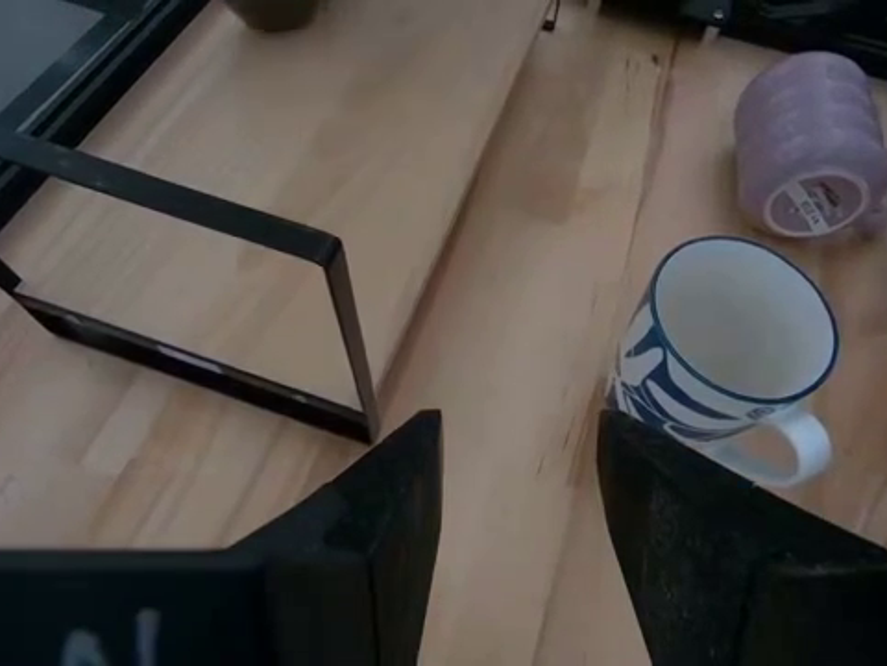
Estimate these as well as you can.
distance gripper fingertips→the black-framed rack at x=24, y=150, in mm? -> 180 millimetres.
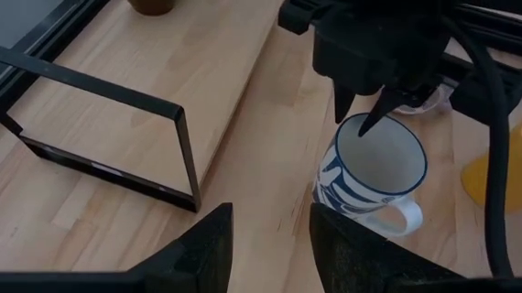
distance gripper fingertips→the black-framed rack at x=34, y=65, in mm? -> 178 millimetres.
